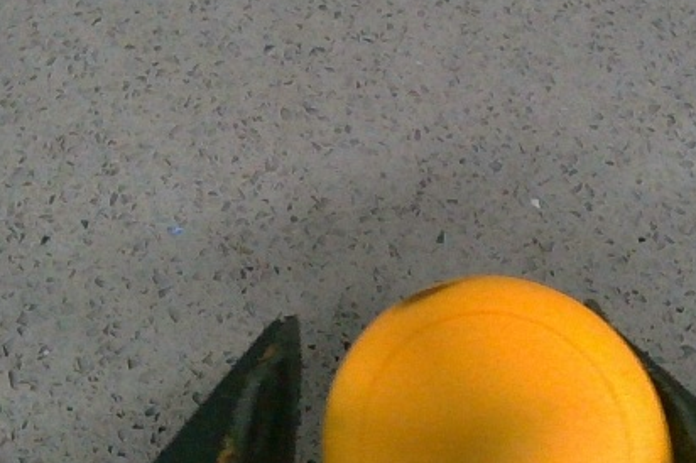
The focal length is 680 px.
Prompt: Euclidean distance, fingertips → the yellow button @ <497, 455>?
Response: About 1.2 in.

